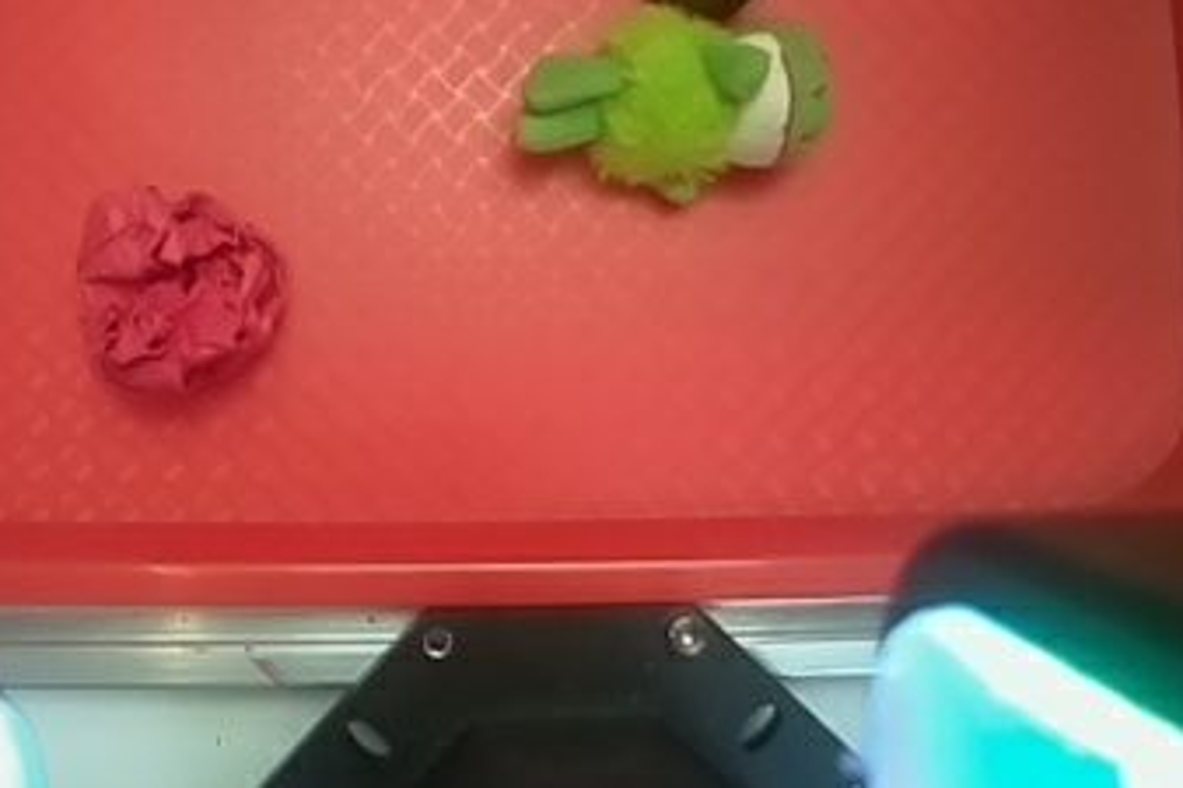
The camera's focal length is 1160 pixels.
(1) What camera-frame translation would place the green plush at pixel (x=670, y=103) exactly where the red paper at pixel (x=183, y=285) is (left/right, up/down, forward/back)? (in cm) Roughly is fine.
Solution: Left by 11 centimetres, down by 4 centimetres, forward by 1 centimetre.
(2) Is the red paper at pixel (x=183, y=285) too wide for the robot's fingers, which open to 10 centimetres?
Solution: No.
